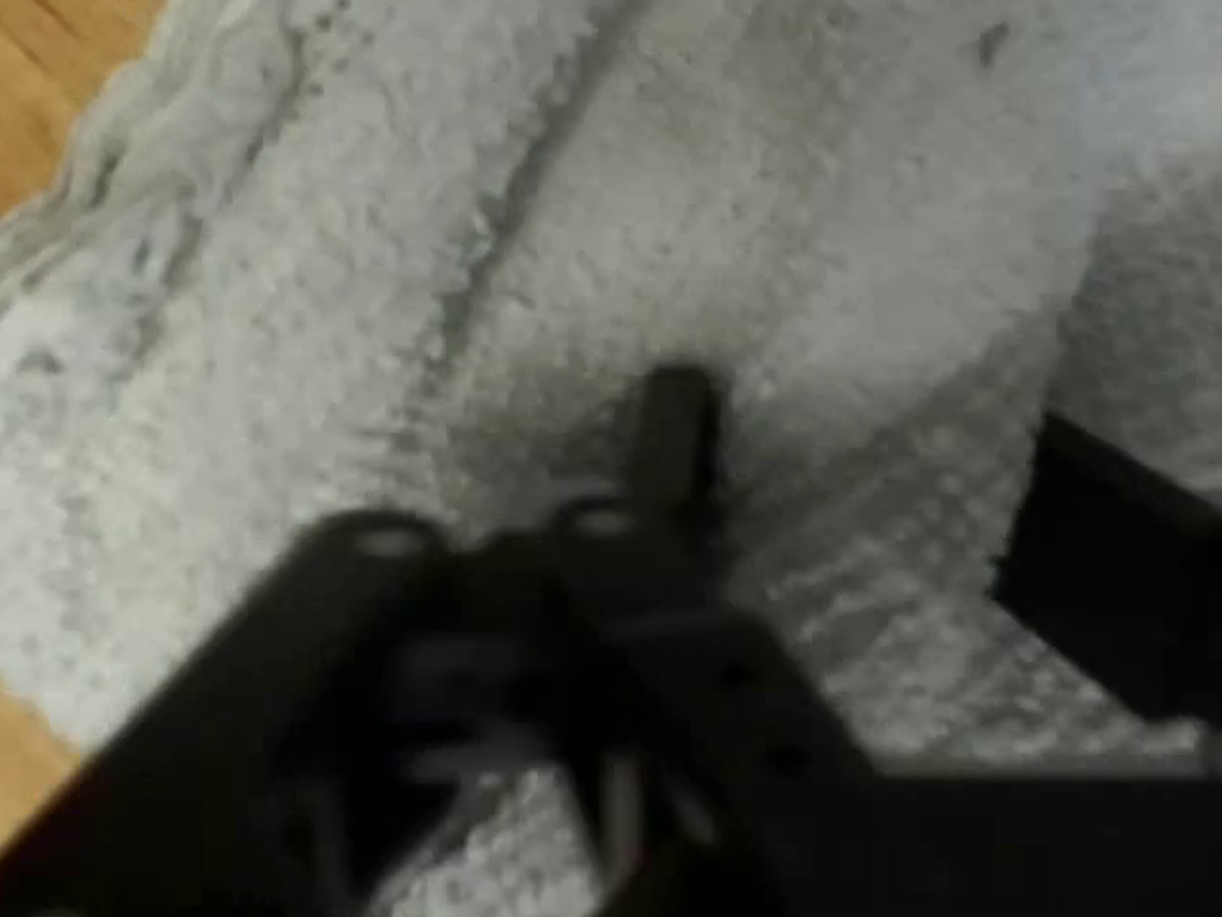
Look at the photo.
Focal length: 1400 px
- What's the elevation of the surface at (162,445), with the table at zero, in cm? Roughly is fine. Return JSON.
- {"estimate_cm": 2}
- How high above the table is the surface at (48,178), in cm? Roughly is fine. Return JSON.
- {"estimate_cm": 0}
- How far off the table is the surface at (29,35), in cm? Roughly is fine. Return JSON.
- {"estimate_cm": 0}
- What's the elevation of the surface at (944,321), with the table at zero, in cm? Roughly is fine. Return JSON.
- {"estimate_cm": 2}
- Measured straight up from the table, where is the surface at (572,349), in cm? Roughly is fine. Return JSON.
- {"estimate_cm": 2}
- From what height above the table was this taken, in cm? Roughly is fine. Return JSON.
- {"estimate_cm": 17}
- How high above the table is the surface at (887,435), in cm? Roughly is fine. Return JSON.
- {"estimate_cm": 3}
